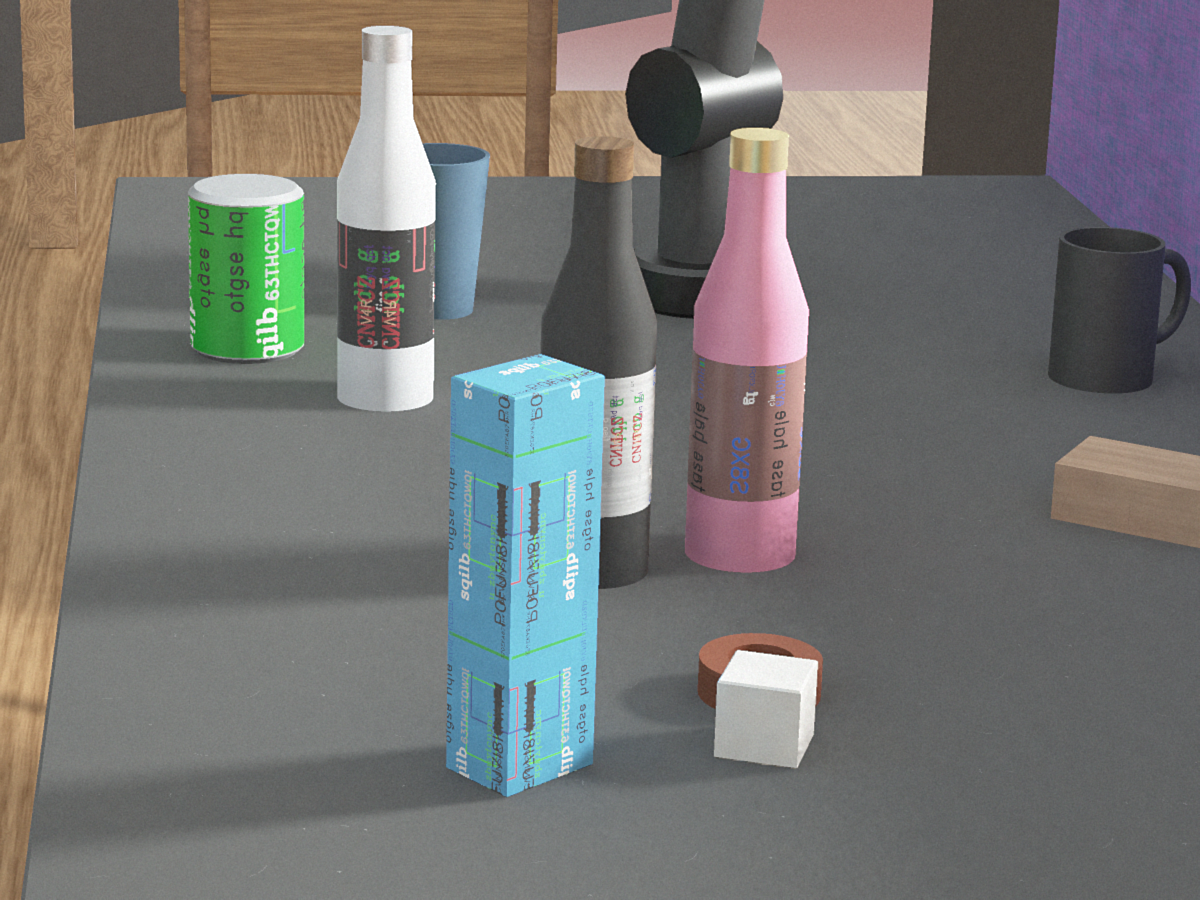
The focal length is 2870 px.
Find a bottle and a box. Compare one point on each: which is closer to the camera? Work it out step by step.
Bottle: pixel (748, 374), depth ≈ 149.5 cm
Box: pixel (523, 571), depth ≈ 123.3 cm
Depths: 123.3 < 149.5
Closer: box
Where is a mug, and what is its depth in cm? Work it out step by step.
Location: (1112, 308)
Opposite edges: (1114, 392), (1127, 229)
Size in pixels = √((1127 - 1114)² + (392 - 229)²) = 164 px
Actual size ≈ 11.2 cm
Depth = focal length × actual size / size in pixels = 2870 × 11.2 / 164 = 196.0 cm
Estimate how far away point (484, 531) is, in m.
1.235
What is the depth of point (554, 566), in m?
1.246
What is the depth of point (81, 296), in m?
4.648
